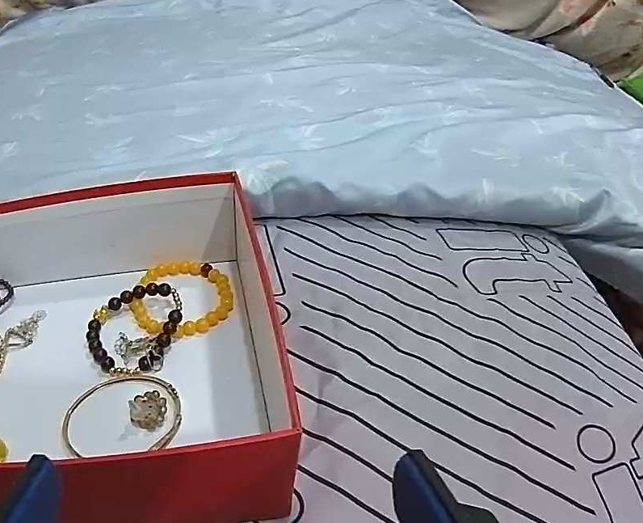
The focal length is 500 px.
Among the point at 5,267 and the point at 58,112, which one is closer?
the point at 5,267

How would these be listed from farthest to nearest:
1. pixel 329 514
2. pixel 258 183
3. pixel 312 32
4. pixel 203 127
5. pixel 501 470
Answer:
pixel 312 32
pixel 203 127
pixel 258 183
pixel 501 470
pixel 329 514

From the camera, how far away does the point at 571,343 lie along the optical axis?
0.964 ft

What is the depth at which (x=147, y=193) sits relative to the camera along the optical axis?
284 mm

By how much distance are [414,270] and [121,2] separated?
0.901m

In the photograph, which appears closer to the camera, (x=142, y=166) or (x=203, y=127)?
(x=142, y=166)

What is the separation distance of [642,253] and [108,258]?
1.478 feet

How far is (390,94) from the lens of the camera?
532mm

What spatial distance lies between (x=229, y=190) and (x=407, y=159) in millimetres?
169

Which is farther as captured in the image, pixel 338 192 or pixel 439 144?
pixel 439 144

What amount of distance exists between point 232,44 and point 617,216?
1.780 ft

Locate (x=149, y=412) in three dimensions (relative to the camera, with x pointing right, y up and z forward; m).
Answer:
(-0.081, -0.071, 0.220)

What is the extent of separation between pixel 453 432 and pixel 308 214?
19.4 centimetres

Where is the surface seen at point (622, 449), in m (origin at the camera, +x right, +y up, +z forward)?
(0.174, -0.094, 0.230)

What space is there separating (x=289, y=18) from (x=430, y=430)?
2.565 feet

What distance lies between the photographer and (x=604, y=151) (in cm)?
52.6

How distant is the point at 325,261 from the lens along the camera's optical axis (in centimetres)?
33.3

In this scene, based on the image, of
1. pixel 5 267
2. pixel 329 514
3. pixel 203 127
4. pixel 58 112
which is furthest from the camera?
pixel 58 112

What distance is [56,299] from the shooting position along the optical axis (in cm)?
28.6

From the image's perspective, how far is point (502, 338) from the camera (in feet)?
0.951

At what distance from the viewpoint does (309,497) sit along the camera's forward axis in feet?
0.659

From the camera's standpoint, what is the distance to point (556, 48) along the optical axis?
39.98 inches

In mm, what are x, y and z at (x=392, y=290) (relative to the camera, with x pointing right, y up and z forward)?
(45, -18, 316)
